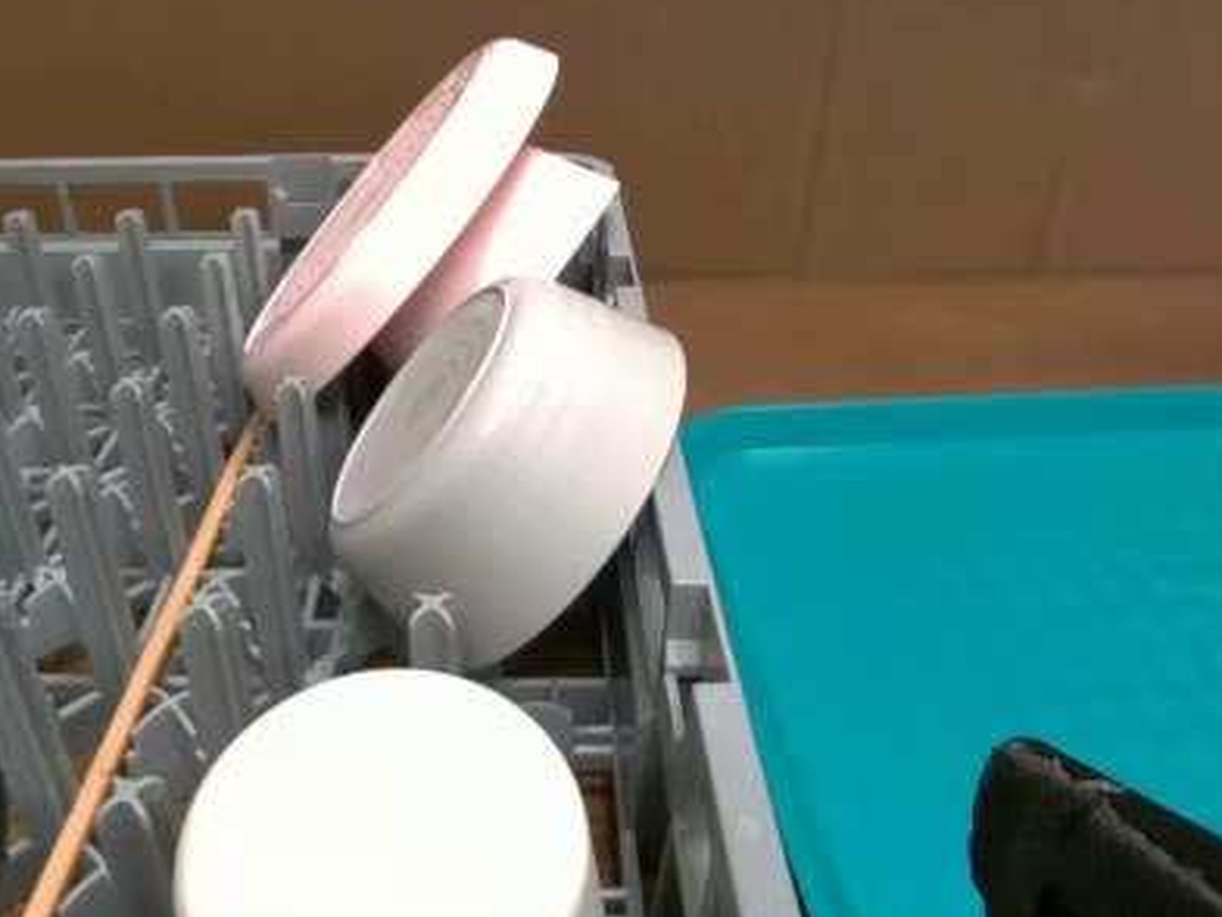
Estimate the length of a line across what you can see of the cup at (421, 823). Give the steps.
Physical size ≈ 5.5 cm
Edge pixels: (185, 823), (587, 823)
Apparent size = 587 − 185 = 402 px
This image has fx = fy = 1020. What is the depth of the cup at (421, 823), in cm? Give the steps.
Distance from the camera = focal length × physical size ÷ apparent size = 1020 × 5.5 ÷ 402 = 14.0 cm
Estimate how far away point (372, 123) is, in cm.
57.8
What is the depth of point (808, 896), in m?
0.258
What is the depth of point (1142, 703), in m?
0.311
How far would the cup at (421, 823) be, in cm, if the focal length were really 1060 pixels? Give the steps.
Distance from the camera = focal length × physical size ÷ apparent size = 1060 × 5.5 ÷ 402 = 14.5 cm
